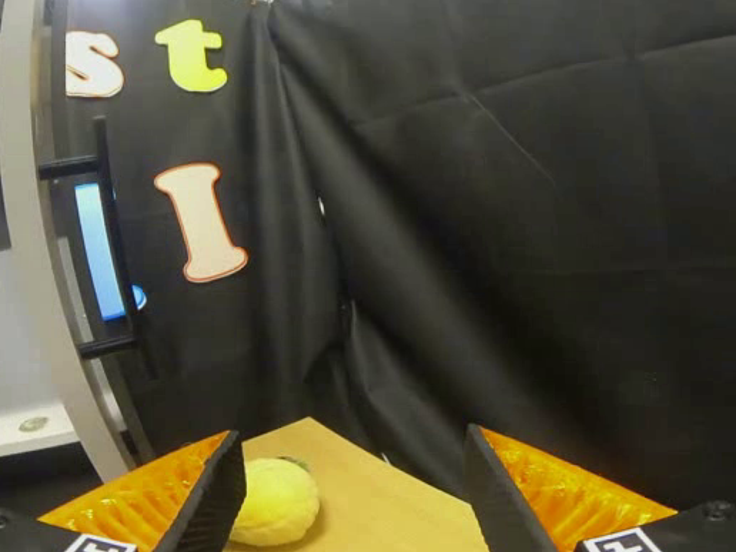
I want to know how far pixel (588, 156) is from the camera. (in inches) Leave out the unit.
23.3

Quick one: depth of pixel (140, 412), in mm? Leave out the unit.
798

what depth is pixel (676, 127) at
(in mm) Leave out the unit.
479

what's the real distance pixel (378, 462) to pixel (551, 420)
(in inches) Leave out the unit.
13.0

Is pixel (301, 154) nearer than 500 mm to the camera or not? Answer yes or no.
No.

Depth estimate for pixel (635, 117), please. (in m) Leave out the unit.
0.520

